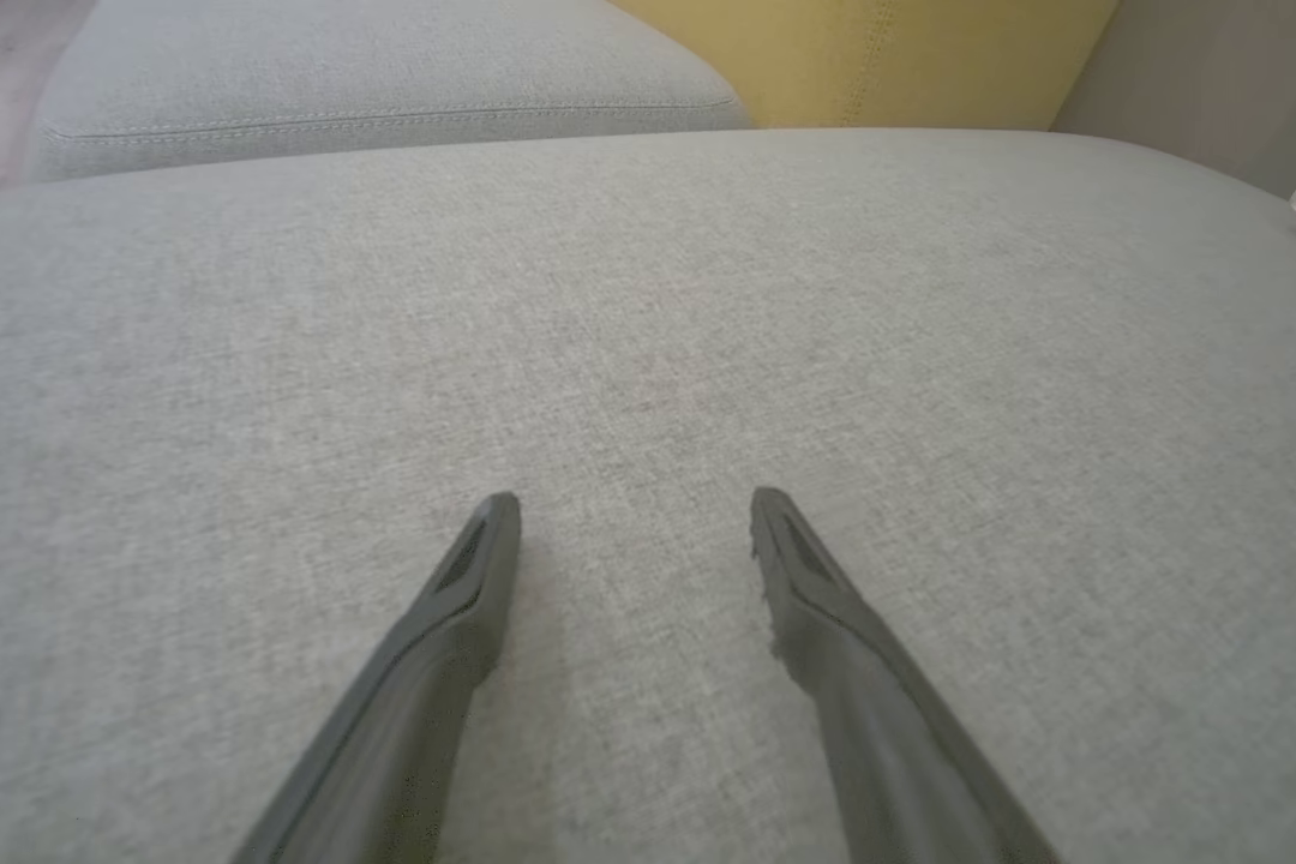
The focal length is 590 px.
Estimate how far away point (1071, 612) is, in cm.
11.2
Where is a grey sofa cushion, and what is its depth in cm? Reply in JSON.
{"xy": [203, 79], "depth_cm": 35.9}
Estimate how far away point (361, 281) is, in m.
0.160
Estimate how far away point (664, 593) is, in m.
0.104
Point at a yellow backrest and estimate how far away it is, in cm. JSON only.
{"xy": [827, 61], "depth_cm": 49.4}
